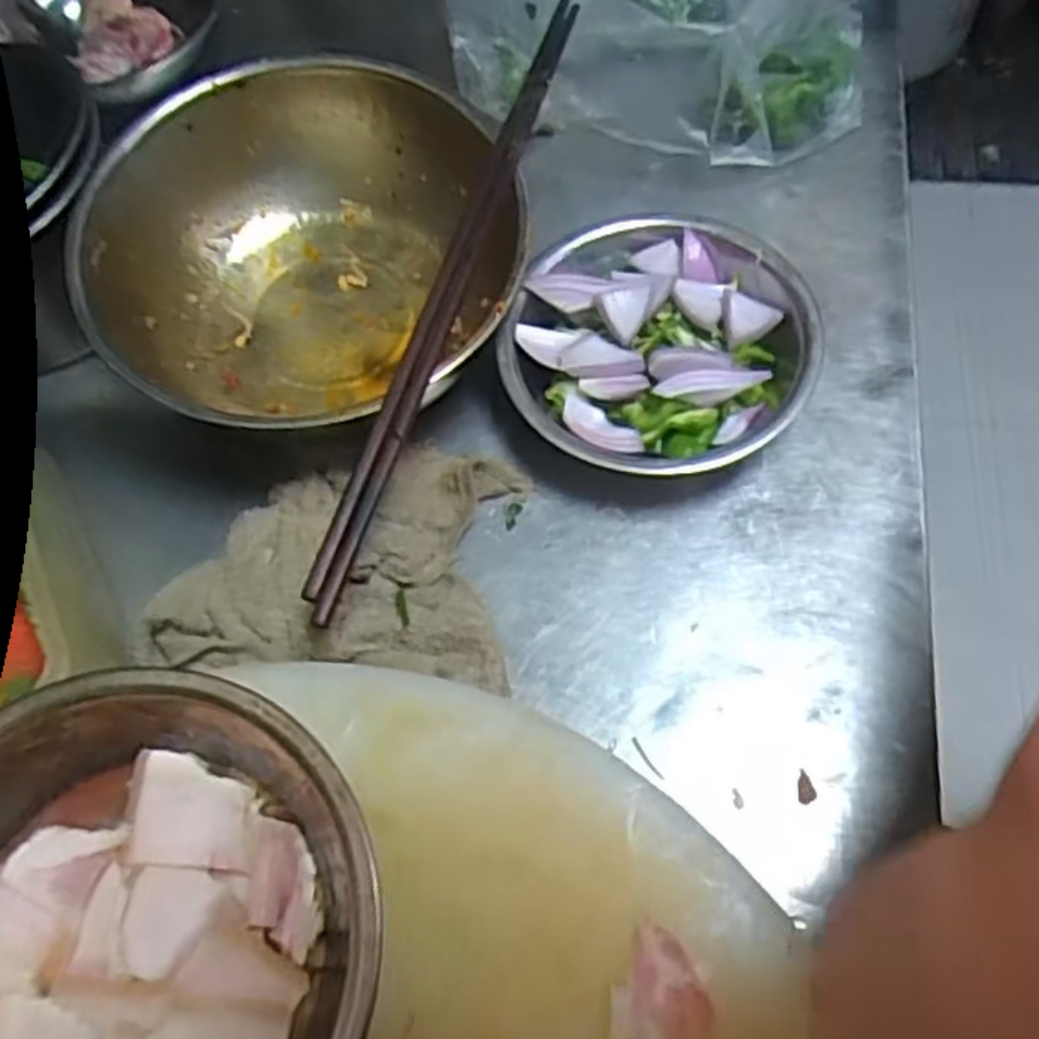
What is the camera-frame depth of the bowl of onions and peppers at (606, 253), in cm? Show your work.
Opposite edges: (494, 344), (824, 344)
Real span across the view ~ 18.4 cm
Span in the image = 824 - 494 = 330 px
Focal length ~ 950 px
Depth = focal length * real span / span in the image = 950 * 18.4 / 330 = 53.0 cm
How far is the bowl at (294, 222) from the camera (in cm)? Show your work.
Opposite edges: (65, 240), (529, 240)
Real span across the view ~ 26.7 cm
Span in the image = 529 - 65 = 464 px
Depth = focal length * real span / span in the image = 950 * 26.7 / 464 = 54.7 cm
